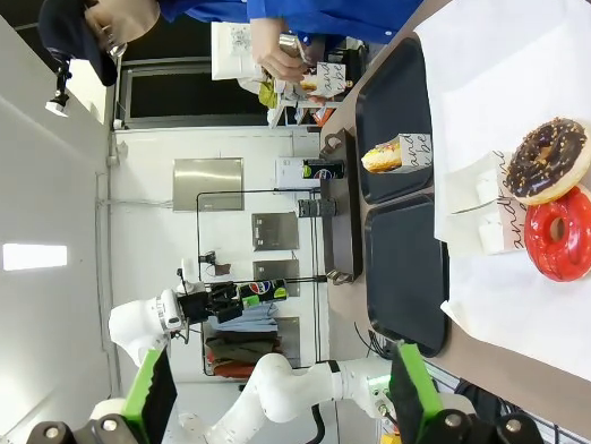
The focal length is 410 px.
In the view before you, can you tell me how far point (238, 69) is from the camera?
103.20 inches

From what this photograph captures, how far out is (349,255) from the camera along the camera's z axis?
947 millimetres

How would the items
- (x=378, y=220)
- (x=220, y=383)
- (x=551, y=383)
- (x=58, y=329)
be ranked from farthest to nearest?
1. (x=220, y=383)
2. (x=58, y=329)
3. (x=378, y=220)
4. (x=551, y=383)

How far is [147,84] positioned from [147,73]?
13.7 cm

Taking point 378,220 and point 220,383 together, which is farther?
point 220,383

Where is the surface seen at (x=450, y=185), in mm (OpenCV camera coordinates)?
(187, -46, 476)

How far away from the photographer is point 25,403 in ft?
7.146

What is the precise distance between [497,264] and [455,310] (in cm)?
9.7

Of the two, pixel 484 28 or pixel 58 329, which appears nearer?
pixel 484 28

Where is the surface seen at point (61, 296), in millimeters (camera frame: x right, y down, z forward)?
(-1915, 596, 2980)

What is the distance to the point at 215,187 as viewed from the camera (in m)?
4.453

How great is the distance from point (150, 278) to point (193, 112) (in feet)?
6.339

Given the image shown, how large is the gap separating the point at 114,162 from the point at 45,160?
149.0 cm

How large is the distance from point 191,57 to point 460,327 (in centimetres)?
460.8

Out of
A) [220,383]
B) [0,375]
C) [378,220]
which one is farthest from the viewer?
[220,383]

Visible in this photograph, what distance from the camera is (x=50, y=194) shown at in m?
2.921

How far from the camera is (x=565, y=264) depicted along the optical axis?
28.7 centimetres

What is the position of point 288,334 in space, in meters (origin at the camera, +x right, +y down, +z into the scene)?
(-0.073, 1.256, 4.499)

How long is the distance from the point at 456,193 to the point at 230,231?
4050 millimetres

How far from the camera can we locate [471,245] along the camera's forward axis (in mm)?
452

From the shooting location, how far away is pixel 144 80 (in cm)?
445.8

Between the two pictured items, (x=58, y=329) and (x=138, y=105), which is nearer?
(x=58, y=329)

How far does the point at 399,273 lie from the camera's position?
2.305ft
